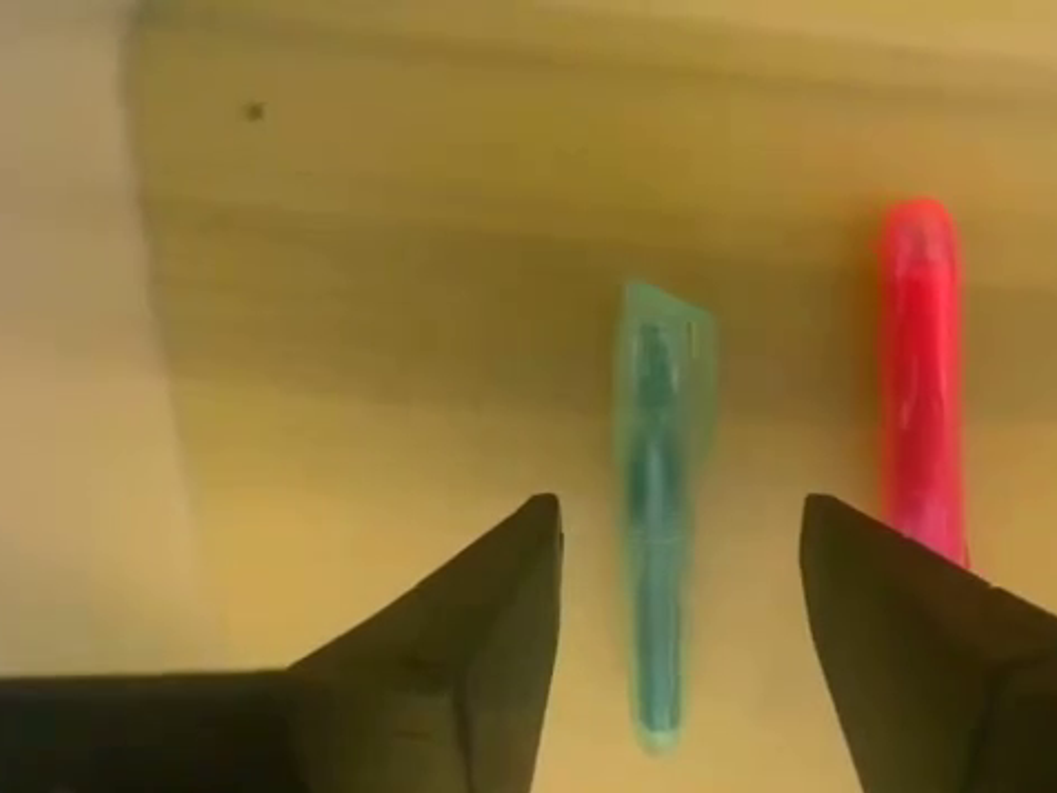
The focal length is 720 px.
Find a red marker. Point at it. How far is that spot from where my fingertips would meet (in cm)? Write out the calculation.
Where the fingertips would meet: at (686, 529), depth ≈ 10.9 cm
Red marker: at (922, 485), depth ≈ 11.5 cm
Ahead = object depth − fingertip depth = 11.5 − 10.9 = 0.6 cm
Right of the fingertips ≈ 3.8 cm
Down from the fingertips ≈ -0.6 cm
Distance = √(ahead² + right² + down²) = √(0.6² + 3.8² + (-0.6)²) = 3.9 cm
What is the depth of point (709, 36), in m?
0.094
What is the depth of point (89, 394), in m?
0.116
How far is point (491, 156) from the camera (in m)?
0.101
